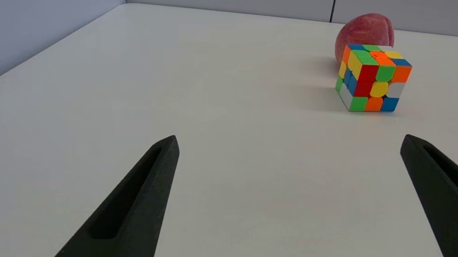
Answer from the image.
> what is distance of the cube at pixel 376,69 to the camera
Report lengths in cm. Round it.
About 30 cm
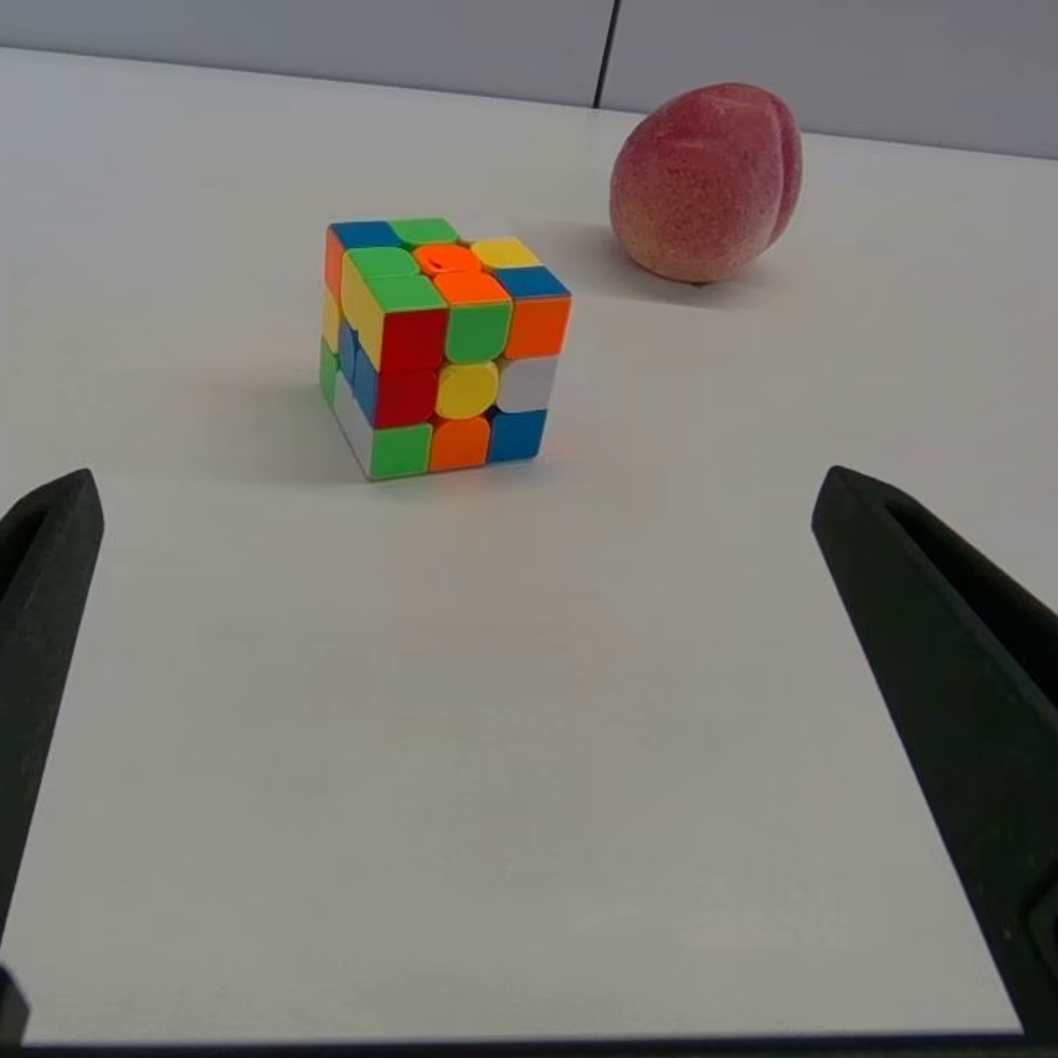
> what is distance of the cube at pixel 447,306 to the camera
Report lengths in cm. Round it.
About 25 cm
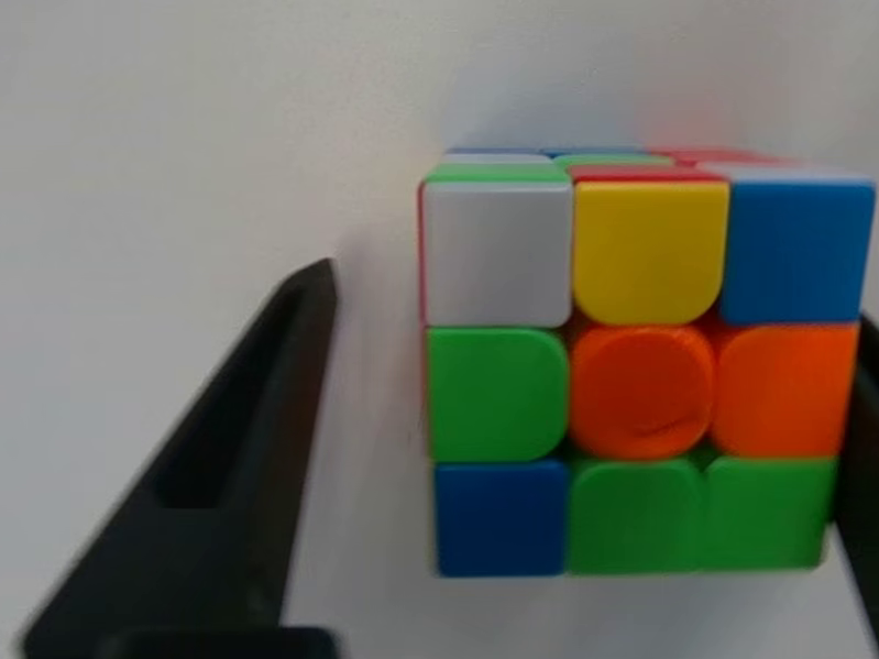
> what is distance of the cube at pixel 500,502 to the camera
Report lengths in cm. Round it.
About 9 cm
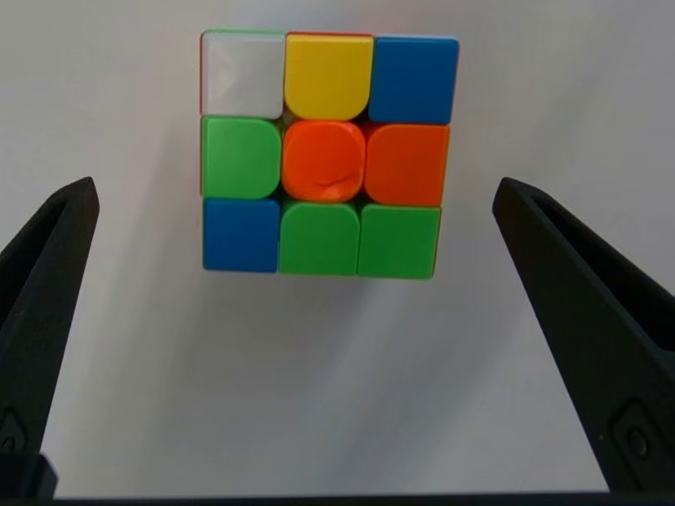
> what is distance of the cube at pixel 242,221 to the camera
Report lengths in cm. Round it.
About 12 cm
